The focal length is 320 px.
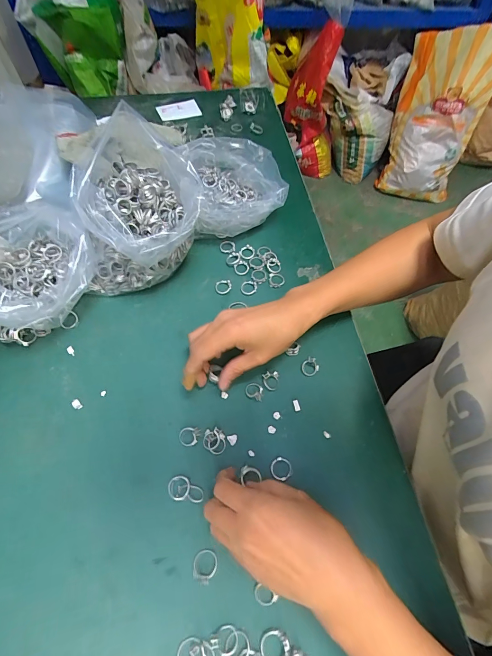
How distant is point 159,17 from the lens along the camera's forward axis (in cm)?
129.8

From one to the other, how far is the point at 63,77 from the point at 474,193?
1.581 meters

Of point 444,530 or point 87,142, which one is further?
point 87,142

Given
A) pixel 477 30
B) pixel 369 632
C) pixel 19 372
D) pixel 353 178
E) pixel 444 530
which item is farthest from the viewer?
pixel 353 178

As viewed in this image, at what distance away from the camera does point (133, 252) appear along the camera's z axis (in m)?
0.330

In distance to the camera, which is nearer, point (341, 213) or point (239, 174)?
point (239, 174)

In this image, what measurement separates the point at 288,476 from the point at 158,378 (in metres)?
0.171

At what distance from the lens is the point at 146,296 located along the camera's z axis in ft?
1.301

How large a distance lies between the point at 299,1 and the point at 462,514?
183.7 cm

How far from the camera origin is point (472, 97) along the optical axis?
133.3cm

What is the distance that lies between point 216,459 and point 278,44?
5.600ft

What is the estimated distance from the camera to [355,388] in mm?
350

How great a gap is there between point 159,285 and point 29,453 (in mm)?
225

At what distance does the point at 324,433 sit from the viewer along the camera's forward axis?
32.7 centimetres

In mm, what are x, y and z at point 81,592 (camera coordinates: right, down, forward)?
(-137, 220, 264)

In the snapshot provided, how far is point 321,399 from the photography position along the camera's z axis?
0.343 m

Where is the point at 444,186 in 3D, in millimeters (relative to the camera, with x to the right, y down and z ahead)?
(987, -702, 1577)

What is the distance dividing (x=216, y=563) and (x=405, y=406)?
0.257 meters

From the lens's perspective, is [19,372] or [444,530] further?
[19,372]

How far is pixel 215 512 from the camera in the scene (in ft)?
0.838

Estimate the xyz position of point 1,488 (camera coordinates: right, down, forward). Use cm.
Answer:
(-22.6, 14.9, 29.5)

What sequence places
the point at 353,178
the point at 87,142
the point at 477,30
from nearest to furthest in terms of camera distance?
the point at 87,142 → the point at 477,30 → the point at 353,178

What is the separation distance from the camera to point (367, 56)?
5.383 feet
